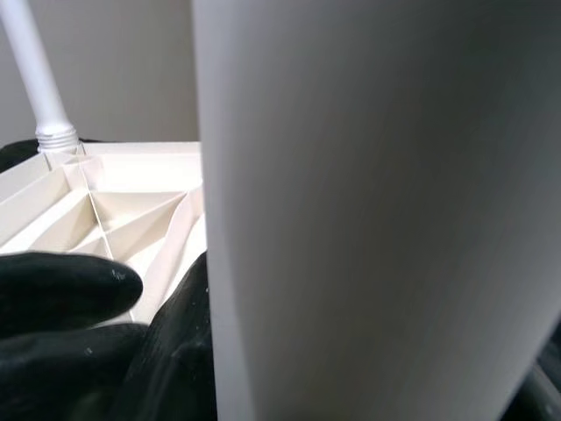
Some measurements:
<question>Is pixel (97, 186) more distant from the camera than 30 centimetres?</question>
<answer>yes</answer>
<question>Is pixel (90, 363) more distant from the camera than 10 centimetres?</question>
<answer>no</answer>
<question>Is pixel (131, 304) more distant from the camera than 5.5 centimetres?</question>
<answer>yes</answer>
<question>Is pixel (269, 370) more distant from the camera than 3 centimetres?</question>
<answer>yes</answer>
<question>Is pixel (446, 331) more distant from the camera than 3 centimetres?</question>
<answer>yes</answer>
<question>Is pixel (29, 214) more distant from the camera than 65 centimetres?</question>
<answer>no</answer>
